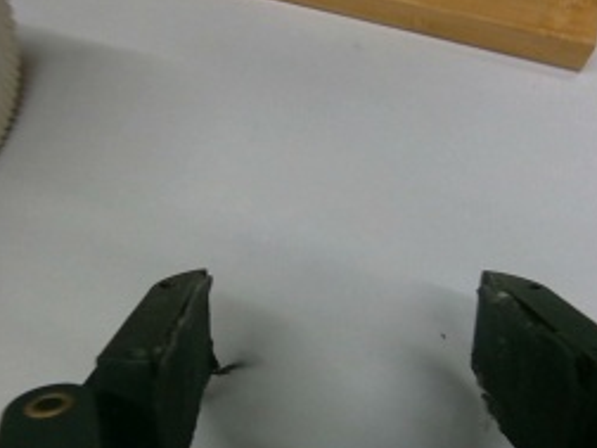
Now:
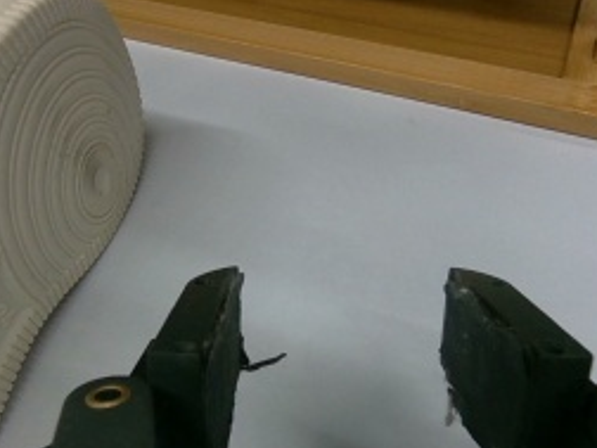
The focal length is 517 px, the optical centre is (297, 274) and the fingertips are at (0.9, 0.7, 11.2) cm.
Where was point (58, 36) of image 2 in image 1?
out of view
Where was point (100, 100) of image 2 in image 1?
out of view
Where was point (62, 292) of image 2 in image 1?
out of view
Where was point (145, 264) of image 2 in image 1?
[25, 218]
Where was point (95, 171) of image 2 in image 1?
out of view
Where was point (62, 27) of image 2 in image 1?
out of view
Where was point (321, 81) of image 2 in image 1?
out of view
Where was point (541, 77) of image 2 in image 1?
out of view
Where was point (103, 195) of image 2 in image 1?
out of view
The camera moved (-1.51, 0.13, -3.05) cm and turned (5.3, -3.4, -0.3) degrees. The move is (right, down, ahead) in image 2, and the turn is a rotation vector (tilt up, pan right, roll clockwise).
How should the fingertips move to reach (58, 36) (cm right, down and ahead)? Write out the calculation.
In image 1: out of view, so can't triangulate
Depth ≈ 13.0 cm
Right of the camera = (x − centre x) × depth / focal length = (58 − 297) × 13.0 / 517 = -6.0 cm
Down from the camera = (y − centre y) × depth / focal length = (36 − 274) × 13.0 / 517 = -6.0 cm
From the fingertips = (right, down, depth) − fingertips = (-6.0, -6.0, 13.0) − (0.9, 0.7, 11.2) = (-6.9, -6.7, 1.8) cm
If I closed now, would that point be between the fingertips? no
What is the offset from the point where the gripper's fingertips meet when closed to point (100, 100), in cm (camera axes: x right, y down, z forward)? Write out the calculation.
In image 1: out of view, so can't triangulate
Depth ≈ 15.4 cm
Right of the camera = (x − centre x) × depth / focal length = (100 − 297) × 15.4 / 517 = -5.9 cm
Down from the camera = (y − centre y) × depth / focal length = (100 − 274) × 15.4 / 517 = -5.2 cm
From the fingertips = (right, down, depth) − fingertips = (-5.9, -5.2, 15.4) − (0.9, 0.7, 11.2) = (-6.8, -5.9, 4.2) cm
If I closed now, would that point be between the fingertips? no
